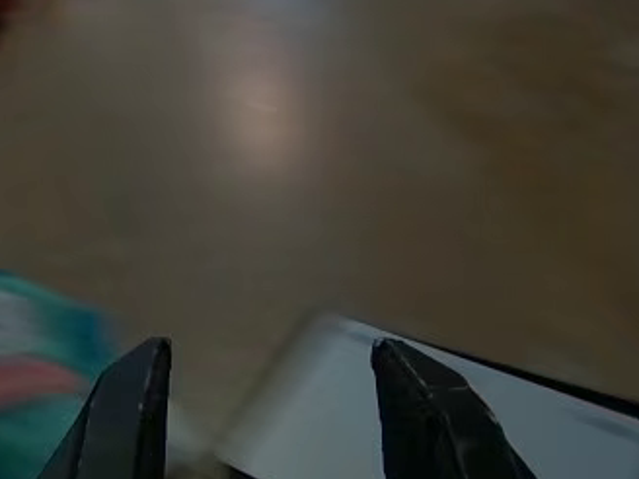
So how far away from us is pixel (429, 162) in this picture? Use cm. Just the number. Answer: 26.7
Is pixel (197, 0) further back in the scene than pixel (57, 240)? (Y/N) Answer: Y.
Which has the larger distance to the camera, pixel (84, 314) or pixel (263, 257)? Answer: pixel (263, 257)
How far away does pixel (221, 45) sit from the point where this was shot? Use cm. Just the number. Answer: 35.6
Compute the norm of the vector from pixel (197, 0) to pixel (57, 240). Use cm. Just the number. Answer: 18.7
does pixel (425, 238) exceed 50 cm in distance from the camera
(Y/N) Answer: N.
